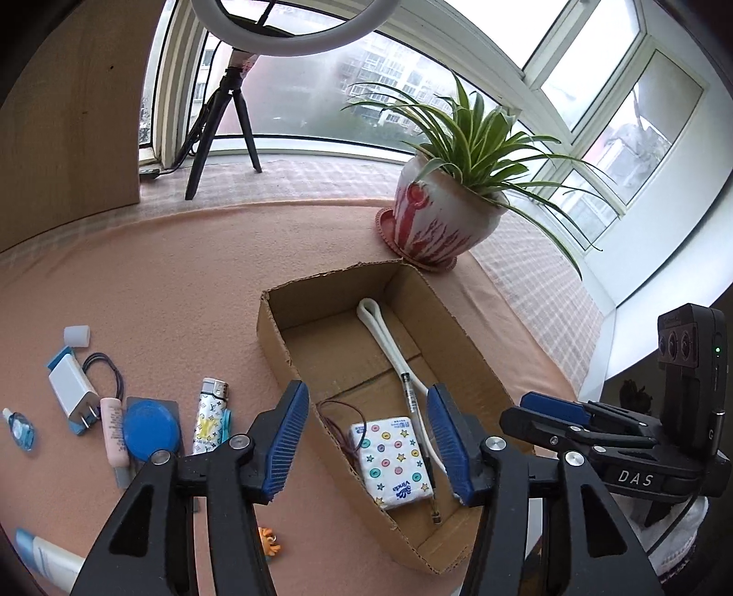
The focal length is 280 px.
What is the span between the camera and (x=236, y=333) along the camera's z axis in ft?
0.81

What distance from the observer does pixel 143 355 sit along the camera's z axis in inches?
7.50

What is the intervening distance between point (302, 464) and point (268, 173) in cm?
44.6

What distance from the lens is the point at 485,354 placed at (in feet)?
1.20

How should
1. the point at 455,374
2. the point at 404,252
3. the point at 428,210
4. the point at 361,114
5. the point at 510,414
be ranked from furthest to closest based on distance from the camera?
the point at 361,114, the point at 404,252, the point at 428,210, the point at 455,374, the point at 510,414

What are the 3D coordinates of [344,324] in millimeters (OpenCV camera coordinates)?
(-24, 13, 294)

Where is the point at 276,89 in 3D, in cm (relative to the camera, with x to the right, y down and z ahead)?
(-17.1, -41.4, 38.2)

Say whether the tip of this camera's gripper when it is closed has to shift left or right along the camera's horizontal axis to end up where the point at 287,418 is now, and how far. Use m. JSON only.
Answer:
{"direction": "left", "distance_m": 0.028}

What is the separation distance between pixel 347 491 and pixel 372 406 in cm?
8.7

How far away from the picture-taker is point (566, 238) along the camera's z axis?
1.22 m

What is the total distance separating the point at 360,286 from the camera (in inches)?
11.36

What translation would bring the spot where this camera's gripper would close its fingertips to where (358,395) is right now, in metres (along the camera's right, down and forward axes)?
(-0.009, 0.043, 0.125)

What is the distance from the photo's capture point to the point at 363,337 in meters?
0.29

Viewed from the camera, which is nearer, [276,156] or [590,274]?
[276,156]

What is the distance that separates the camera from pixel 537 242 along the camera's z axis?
0.82 m

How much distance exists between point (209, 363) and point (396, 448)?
17.5 cm

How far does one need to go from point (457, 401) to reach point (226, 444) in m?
0.27

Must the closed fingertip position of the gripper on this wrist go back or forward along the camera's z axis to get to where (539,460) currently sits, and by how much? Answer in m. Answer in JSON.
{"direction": "back", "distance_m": 0.063}

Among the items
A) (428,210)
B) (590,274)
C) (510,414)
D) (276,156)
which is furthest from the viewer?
(590,274)

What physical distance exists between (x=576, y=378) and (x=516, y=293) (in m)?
0.22

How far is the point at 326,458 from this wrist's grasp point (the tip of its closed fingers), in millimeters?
105

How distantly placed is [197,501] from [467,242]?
1.353ft

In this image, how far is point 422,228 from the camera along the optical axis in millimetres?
356

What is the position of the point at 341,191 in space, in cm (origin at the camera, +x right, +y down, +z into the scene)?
(-4.9, -21.6, 47.2)

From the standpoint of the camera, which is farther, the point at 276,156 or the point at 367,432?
the point at 276,156

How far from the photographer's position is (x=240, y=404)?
21.0cm

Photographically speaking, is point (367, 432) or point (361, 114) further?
point (361, 114)
